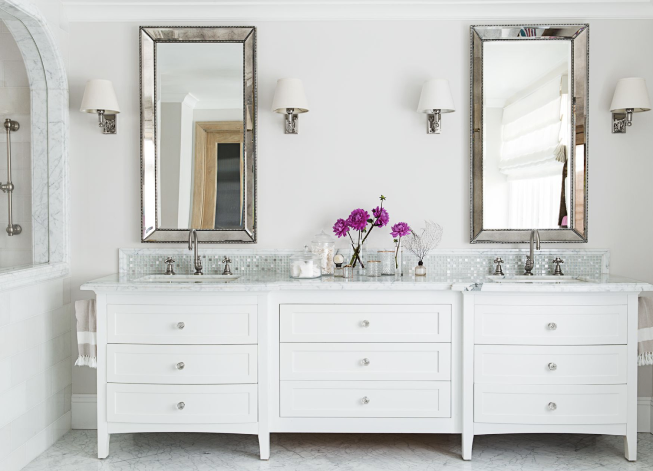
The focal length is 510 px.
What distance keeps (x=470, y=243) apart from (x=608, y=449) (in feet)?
4.04

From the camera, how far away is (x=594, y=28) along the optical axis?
2.78 m

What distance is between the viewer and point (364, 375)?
2.40m

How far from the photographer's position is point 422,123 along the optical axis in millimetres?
2818

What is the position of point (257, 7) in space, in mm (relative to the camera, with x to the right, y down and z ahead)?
(-379, -1252, 2787)

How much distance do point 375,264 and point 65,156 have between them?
178 centimetres

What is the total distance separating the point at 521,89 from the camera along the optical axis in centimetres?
278

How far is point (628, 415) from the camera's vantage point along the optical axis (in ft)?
7.79

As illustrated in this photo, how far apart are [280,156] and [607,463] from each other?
87.9 inches

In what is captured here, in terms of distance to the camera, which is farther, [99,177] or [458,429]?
[99,177]

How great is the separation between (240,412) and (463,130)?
188 centimetres

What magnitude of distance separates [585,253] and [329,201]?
143 cm

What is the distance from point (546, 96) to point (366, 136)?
100 centimetres

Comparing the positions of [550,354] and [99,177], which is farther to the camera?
[99,177]

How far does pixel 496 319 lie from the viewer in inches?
93.7

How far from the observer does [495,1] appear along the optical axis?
2.73 m

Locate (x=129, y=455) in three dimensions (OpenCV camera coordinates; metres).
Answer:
(-0.97, 1.08, 2.50)

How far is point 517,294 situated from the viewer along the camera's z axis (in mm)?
2361

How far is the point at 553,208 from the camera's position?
279 centimetres

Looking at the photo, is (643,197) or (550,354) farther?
(643,197)

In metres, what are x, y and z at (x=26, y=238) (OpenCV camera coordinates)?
(-1.60, 0.02, 2.71)
